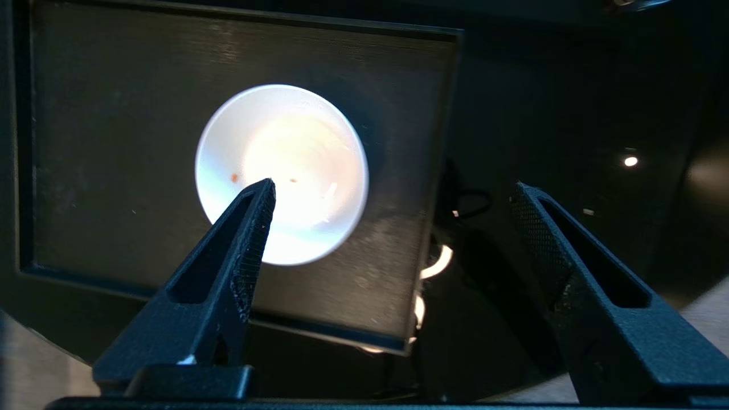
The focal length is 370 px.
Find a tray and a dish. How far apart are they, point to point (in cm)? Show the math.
Tray: pixel (113, 114), depth ≈ 32.3 cm
Dish: pixel (282, 170), depth ≈ 29.3 cm
Gap across the image ≈ 16.5 cm
Depth gap = 32.3 − 29.3 = 3.0 cm
Straight-line distance = √(gap across the image² + depth gap²) = √(16.5² + 3.0²) = 16.8 cm
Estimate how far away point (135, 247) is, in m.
0.337
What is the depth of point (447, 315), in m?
0.302
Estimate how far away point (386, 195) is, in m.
0.292
